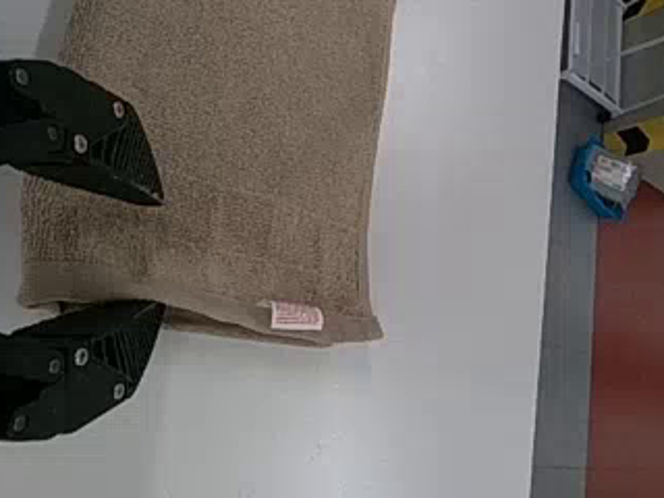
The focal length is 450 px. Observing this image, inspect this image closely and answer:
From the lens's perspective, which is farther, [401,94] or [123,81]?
[401,94]

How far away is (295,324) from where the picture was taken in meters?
0.218

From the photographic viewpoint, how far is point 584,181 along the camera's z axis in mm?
1837

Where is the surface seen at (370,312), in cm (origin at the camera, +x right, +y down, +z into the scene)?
(2.1, 3.6, 25.6)

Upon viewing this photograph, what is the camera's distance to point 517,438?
13.06 inches

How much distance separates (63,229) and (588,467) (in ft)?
7.041

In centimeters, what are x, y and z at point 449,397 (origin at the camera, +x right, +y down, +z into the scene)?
(7.7, 9.8, 29.9)

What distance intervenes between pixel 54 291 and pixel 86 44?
0.349 feet

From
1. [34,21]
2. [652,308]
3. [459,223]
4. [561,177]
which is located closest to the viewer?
[34,21]

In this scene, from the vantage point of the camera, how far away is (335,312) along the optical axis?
0.242m

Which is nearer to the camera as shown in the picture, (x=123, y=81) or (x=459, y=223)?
(x=123, y=81)

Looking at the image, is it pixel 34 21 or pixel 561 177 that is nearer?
pixel 34 21

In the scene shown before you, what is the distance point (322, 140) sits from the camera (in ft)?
0.840

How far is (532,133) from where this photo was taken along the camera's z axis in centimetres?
37.3

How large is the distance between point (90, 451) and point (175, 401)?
3.9 cm

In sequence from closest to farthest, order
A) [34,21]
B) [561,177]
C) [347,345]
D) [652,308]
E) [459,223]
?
[34,21] < [347,345] < [459,223] < [561,177] < [652,308]

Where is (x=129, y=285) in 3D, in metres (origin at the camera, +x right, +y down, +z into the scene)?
(-0.084, 0.015, 0.185)

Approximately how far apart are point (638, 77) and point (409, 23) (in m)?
2.143

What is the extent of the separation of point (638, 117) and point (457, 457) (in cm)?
214.5

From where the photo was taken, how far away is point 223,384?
0.220m

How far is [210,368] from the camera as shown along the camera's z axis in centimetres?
21.7

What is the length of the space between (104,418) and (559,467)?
1919 millimetres

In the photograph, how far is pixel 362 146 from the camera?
10.66 inches
